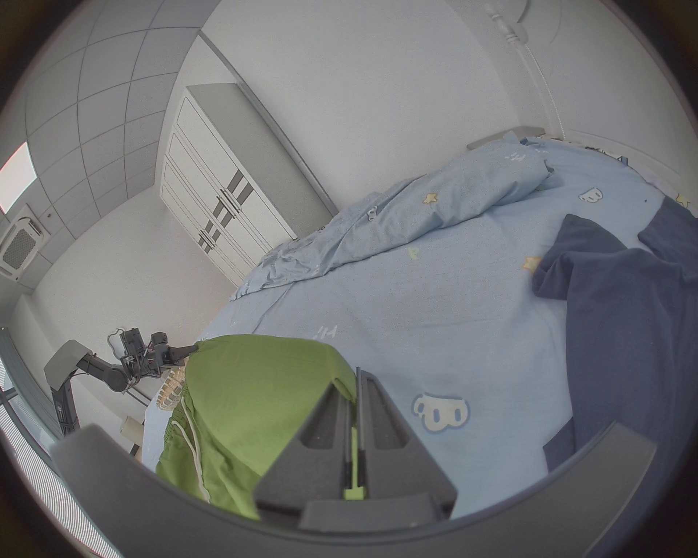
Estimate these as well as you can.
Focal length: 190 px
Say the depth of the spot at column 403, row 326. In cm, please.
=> Approx. 24.2 cm.
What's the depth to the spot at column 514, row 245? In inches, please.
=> Approx. 8.5 in.
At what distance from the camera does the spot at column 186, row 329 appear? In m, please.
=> Approx. 2.276 m.
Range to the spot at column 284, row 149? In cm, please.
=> Approx. 135.8 cm.
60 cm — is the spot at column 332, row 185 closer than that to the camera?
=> No.
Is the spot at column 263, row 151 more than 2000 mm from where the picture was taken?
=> No.
